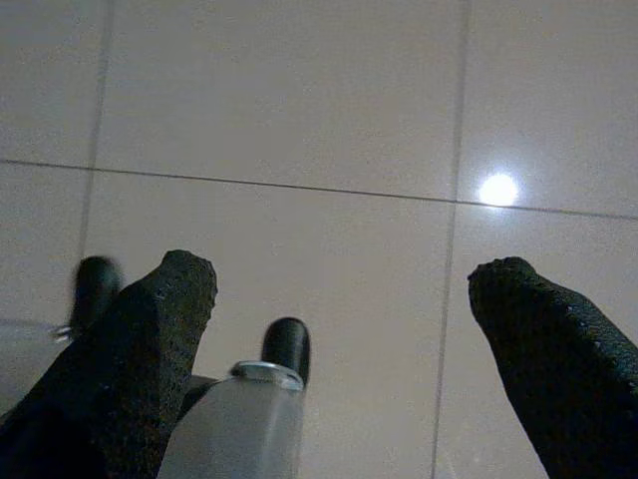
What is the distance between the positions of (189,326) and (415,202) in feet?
1.948

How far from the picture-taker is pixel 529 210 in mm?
654

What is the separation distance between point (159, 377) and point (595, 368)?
0.073 meters

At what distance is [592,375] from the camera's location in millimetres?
63

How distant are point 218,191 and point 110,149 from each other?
0.595 feet

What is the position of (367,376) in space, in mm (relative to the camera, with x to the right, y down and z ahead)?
(78, 221, 624)

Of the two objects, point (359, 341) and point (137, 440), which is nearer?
point (137, 440)

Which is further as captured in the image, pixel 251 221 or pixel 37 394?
pixel 251 221

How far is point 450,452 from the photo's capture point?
0.628 metres

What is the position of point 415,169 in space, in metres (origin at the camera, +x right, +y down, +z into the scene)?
(0.159, -0.107, 0.651)

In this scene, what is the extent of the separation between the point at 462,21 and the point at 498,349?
0.720 meters

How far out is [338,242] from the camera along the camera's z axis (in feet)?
2.078

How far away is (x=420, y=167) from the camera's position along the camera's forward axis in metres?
0.651

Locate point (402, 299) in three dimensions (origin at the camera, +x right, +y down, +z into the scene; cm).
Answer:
(13.4, 10.3, 63.3)

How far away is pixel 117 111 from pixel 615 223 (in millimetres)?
829

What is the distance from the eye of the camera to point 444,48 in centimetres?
66.2

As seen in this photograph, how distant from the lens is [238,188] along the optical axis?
2.071 ft

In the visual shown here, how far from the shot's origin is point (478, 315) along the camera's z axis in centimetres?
9.9

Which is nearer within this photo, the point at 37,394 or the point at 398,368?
the point at 37,394

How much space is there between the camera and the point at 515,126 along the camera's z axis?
2.171ft

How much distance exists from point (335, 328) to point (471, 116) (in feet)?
1.353
